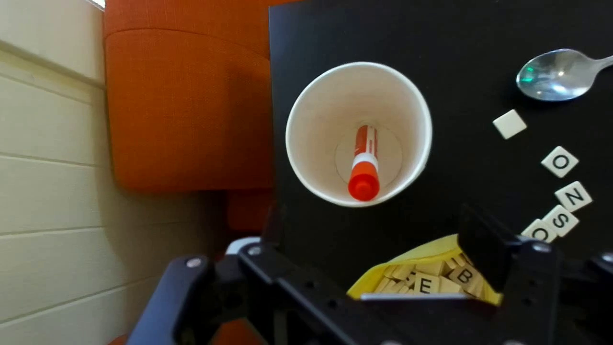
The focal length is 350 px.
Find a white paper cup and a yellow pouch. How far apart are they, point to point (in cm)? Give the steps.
White paper cup: pixel (362, 94), depth ≈ 24.6 cm
Yellow pouch: pixel (439, 249), depth ≈ 26.9 cm
Difference in the image plane ≈ 13.0 cm
Depth difference = 26.9 - 24.6 = 2.3 cm
Distance = √(difference in the image plane² + depth difference²) = √(13.0² + 2.3²) = 13.2 cm
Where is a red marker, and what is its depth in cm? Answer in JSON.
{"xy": [362, 187], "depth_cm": 20.0}
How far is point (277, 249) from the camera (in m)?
0.121
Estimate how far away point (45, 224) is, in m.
0.395
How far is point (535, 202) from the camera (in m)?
0.287
